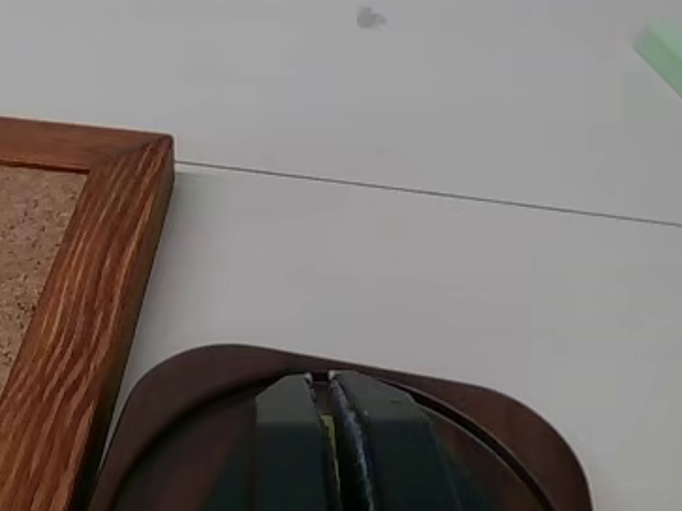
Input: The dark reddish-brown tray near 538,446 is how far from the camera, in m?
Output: That's 0.135 m.
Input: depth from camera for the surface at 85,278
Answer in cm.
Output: It's about 15.4 cm away.
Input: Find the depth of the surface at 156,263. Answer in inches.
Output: It's roughly 7.1 in from the lens.
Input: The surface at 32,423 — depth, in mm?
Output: Looks like 126 mm.
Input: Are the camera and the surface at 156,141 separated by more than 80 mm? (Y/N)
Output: Y
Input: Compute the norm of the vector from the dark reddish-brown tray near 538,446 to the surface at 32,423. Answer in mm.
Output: About 92 mm.
